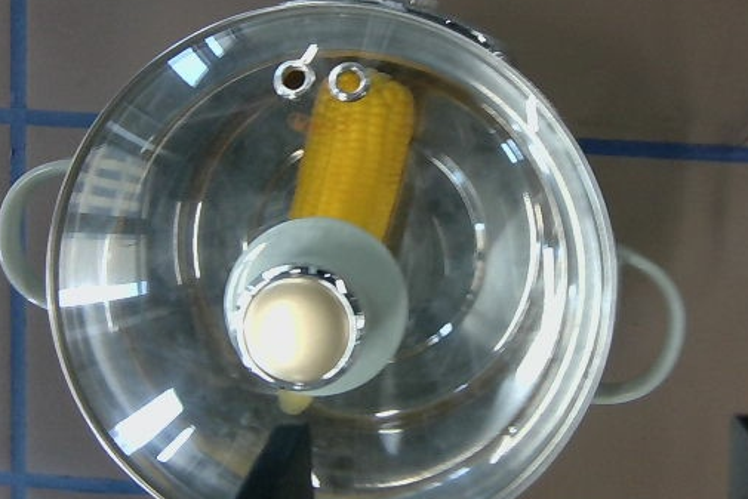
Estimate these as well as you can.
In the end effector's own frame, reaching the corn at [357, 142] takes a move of 6.3 cm left, 6.0 cm up and 17.0 cm forward.
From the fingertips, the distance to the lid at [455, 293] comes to 22.4 cm.
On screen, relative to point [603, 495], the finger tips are higher.
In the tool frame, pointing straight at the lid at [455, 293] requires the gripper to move down.
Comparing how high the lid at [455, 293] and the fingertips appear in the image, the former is higher.
